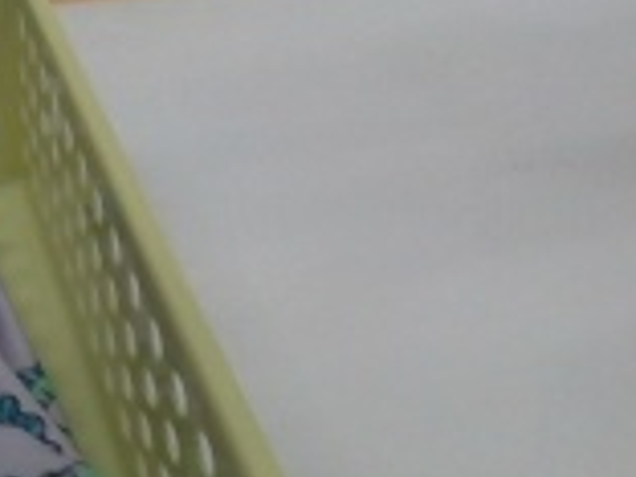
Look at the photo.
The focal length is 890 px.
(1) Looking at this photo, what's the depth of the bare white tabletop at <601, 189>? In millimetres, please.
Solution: 361
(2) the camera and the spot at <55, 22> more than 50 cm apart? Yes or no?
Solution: no
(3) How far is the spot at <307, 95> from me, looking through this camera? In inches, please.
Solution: 15.1
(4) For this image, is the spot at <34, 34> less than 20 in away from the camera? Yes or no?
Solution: yes
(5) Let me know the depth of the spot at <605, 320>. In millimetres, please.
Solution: 306
